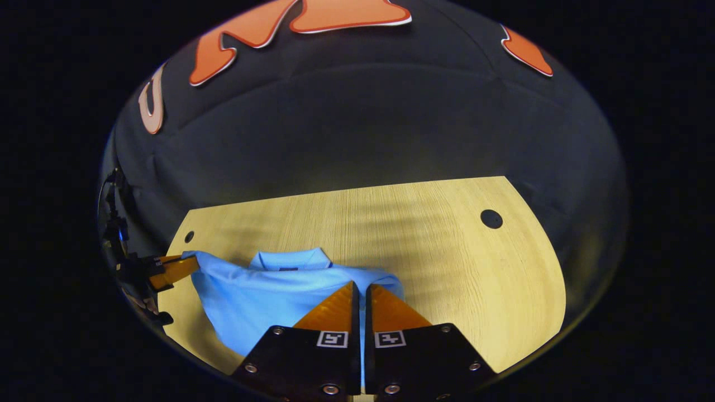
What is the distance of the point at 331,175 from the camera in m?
0.36

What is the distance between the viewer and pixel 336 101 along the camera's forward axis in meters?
0.21

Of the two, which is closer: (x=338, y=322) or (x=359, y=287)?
(x=338, y=322)

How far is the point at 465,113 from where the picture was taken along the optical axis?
0.21 metres

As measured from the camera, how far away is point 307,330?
0.211 feet

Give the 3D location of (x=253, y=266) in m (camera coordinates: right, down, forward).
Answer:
(-0.200, 0.130, 0.279)

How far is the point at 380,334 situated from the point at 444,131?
31.4 cm

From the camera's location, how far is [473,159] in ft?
1.02

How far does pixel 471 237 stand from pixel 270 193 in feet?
1.48

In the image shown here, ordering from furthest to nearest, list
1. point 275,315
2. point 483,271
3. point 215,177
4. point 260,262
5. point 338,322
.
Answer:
point 215,177, point 260,262, point 483,271, point 275,315, point 338,322

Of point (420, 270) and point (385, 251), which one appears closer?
point (420, 270)

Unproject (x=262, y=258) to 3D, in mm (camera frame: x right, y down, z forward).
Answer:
(-184, 116, 296)

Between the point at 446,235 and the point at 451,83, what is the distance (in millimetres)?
282

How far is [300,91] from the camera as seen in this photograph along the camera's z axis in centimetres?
19.1

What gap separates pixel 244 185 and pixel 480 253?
0.52 m

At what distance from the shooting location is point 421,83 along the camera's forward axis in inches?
7.00

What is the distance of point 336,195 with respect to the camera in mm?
407

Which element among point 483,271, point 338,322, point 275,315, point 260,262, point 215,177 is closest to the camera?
point 338,322

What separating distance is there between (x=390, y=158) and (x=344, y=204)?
0.14 m

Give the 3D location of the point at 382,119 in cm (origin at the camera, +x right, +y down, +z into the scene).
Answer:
(3.7, -14.8, 24.0)

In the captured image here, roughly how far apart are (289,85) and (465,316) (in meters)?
0.44

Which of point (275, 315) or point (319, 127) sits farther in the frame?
point (319, 127)

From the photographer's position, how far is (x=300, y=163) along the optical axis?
1.058 ft
